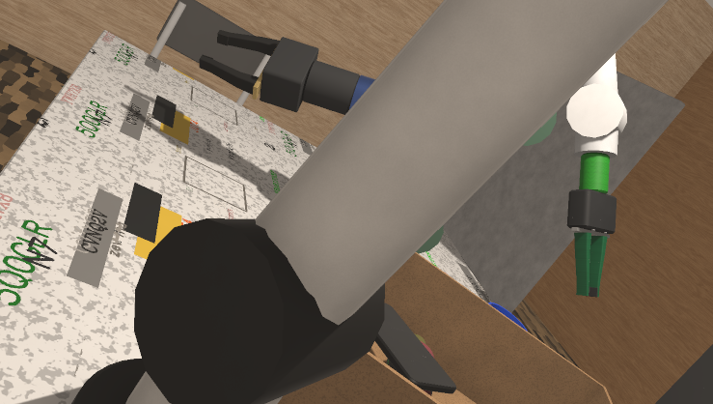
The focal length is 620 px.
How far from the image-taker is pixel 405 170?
0.309 m

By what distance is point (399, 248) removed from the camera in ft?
1.100

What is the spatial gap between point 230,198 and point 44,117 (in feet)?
0.845

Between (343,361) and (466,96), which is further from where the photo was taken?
(343,361)

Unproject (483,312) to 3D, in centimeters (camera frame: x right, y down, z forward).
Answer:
(15.8, 13.7, 76.5)

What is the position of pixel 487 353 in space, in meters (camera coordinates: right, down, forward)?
(0.165, 0.190, 0.776)

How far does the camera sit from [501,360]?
776mm

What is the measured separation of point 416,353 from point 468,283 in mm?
584

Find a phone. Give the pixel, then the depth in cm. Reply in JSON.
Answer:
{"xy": [411, 355], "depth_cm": 65.0}

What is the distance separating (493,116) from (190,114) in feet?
2.867

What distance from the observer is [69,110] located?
0.818 metres

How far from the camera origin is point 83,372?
466mm

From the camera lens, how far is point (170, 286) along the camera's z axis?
1.160ft

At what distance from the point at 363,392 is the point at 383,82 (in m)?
0.270

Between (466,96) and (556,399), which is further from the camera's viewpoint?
(556,399)

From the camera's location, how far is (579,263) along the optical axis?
0.995m

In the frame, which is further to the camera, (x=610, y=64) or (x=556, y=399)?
(x=610, y=64)

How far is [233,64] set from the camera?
2.466 m
